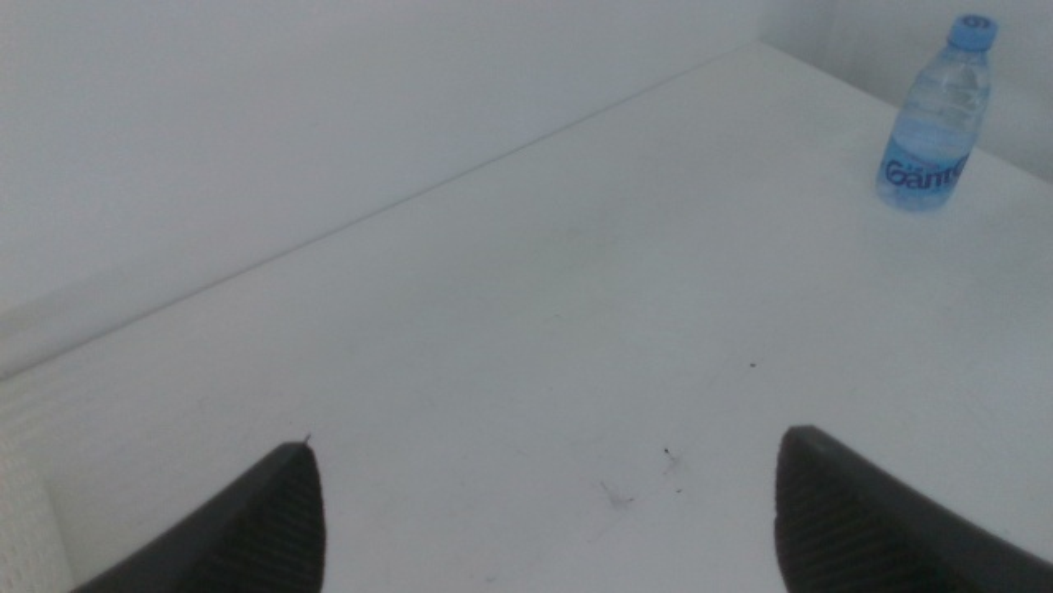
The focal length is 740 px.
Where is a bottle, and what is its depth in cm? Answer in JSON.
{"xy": [945, 106], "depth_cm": 57.7}
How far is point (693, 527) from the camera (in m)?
0.471
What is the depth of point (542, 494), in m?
0.493
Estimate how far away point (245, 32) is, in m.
0.532
